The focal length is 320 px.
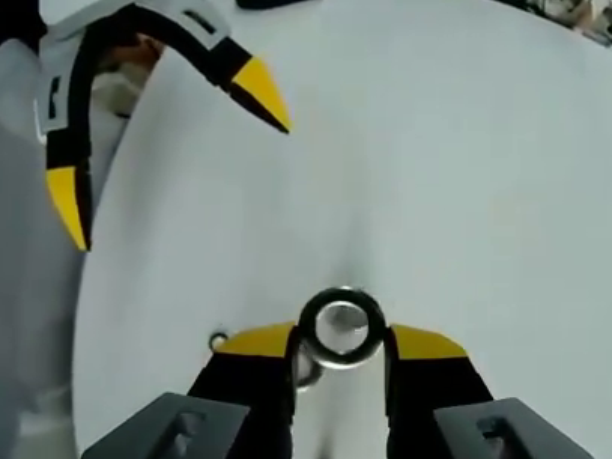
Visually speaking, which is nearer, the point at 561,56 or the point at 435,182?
the point at 435,182

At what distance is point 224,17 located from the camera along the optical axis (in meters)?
0.307

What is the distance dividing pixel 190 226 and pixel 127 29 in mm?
155

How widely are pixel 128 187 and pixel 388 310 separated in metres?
0.240

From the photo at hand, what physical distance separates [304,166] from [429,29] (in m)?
0.228

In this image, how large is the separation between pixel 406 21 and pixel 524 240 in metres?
0.268

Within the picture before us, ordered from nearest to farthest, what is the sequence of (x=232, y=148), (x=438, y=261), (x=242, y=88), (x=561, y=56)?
(x=242, y=88) < (x=438, y=261) < (x=232, y=148) < (x=561, y=56)

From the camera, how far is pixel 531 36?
291mm

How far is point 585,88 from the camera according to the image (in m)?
0.268

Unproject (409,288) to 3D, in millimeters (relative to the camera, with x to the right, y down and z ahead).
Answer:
(75, 44, 224)

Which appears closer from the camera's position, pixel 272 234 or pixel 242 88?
pixel 242 88

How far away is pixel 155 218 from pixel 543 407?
369 millimetres

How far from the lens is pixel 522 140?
251mm

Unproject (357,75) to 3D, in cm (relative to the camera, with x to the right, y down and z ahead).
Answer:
(4.7, -14.4, 27.4)

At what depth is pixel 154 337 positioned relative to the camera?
0.221 meters

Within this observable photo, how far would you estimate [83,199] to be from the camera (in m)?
0.148

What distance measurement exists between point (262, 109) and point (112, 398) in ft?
0.854

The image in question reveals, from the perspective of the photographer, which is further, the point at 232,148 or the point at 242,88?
the point at 232,148

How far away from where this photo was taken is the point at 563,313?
0.681 ft

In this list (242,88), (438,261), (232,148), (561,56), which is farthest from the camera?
(561,56)

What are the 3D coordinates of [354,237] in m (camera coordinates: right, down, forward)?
(0.036, 0.006, 0.235)

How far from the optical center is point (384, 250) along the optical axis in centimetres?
23.2

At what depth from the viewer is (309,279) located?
0.752 ft
